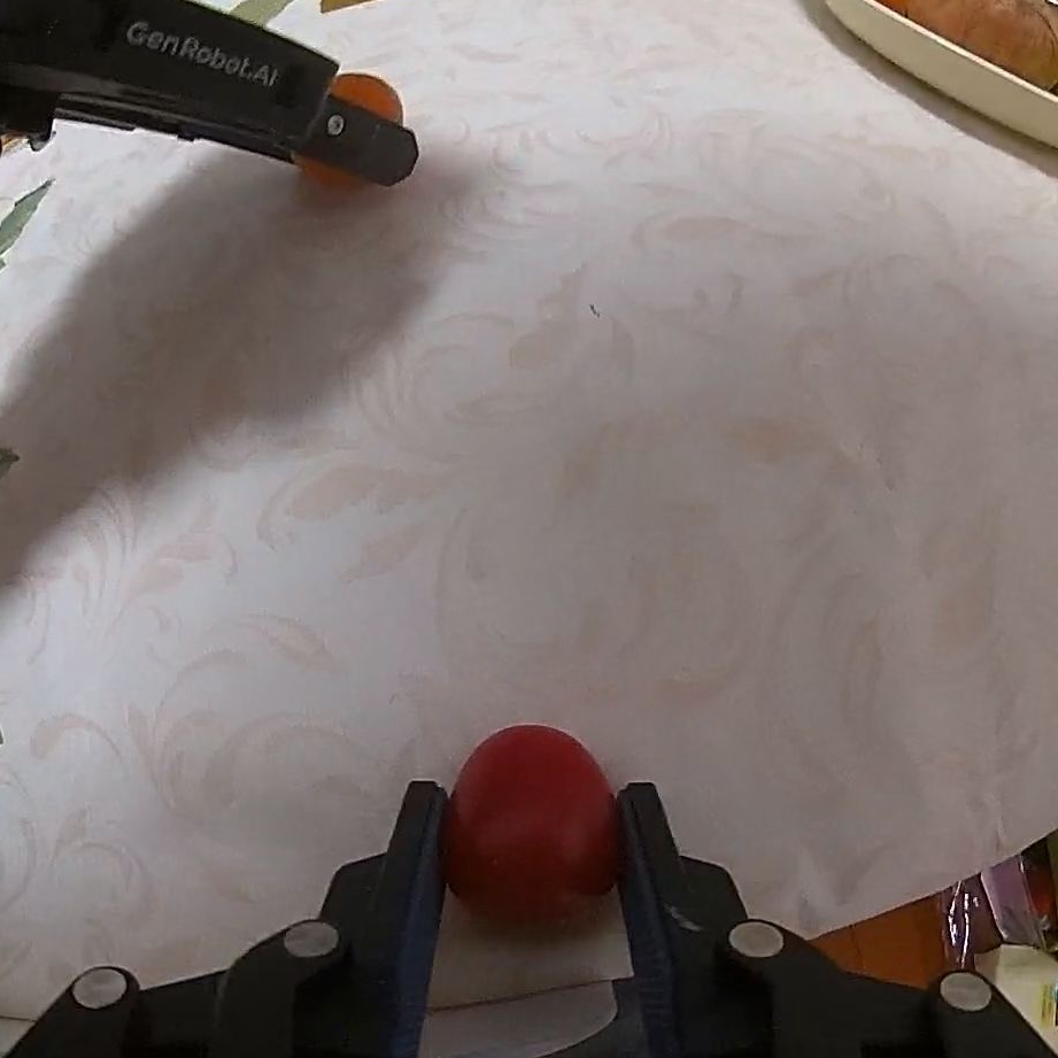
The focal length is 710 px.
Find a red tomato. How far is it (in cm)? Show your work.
Location: (527, 838)
Opposite edges: (446, 825), (615, 825)
Size in the image = 615 − 446 = 169 px
True size ≈ 2.7 cm
Depth = focal length × true size ÷ size in the image = 710 × 2.7 ÷ 169 = 11.3 cm
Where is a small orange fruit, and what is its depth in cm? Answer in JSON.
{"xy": [368, 91], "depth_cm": 15.5}
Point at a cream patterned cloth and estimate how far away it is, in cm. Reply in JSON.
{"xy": [898, 475], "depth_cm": 14.3}
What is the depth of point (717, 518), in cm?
14.3
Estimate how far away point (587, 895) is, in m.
0.106
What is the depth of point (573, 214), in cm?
17.2
